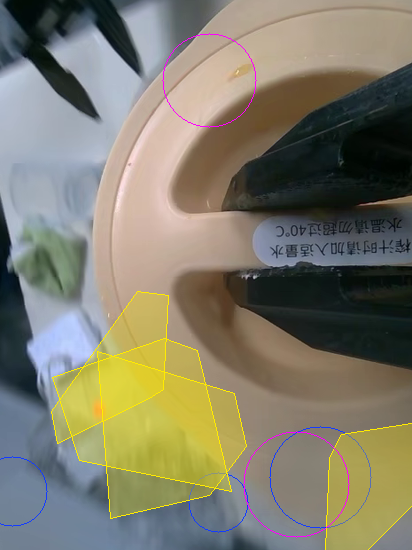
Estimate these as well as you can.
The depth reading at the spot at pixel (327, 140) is 0.06 m.
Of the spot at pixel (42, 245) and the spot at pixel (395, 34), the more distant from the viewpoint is the spot at pixel (42, 245).
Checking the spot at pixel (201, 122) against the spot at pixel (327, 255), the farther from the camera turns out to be the spot at pixel (201, 122).
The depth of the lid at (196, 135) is 0.10 m.
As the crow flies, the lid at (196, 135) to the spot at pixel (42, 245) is 0.55 m.
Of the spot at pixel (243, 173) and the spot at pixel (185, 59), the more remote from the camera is the spot at pixel (185, 59).
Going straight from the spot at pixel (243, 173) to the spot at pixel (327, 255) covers 0.03 m.
